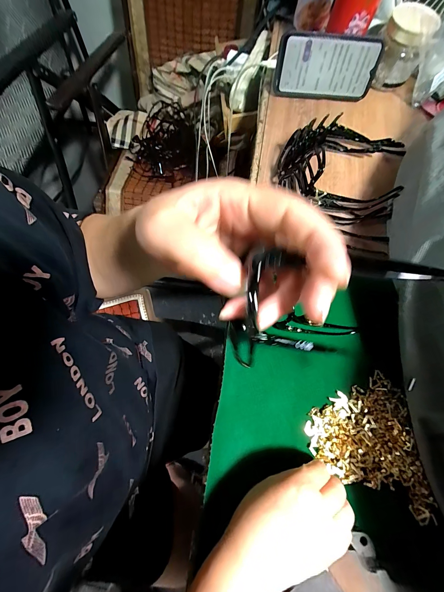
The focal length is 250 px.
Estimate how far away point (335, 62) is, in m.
0.401
